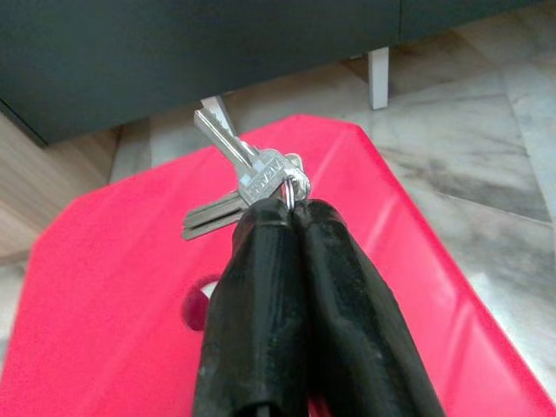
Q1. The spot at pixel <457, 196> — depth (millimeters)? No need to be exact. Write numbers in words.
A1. Seven hundred millimetres.

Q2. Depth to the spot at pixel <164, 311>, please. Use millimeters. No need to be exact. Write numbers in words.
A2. One hundred eighty-eight millimetres.

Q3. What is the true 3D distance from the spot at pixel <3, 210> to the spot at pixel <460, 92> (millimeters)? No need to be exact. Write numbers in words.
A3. One thousand thirty-four millimetres.

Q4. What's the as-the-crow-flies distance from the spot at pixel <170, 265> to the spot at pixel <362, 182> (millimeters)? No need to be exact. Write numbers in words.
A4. One hundred twenty-three millimetres.

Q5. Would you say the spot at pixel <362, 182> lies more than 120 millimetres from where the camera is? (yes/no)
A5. Yes.

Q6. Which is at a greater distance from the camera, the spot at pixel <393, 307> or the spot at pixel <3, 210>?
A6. The spot at pixel <3, 210>.

